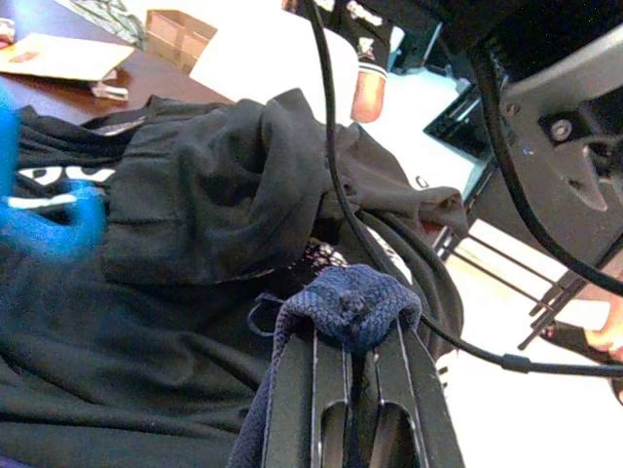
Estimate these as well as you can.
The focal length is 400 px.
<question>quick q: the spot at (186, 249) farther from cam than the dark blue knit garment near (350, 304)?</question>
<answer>Yep</answer>
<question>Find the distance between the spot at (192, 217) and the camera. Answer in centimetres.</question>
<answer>About 23.8 centimetres from the camera.</answer>
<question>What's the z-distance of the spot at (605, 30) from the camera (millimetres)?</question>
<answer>Its depth is about 112 millimetres.</answer>
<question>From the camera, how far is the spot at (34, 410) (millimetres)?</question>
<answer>I'd estimate 180 millimetres.</answer>
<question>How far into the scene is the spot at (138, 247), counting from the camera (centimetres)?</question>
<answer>23.4 centimetres.</answer>
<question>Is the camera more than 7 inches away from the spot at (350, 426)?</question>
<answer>Nope</answer>
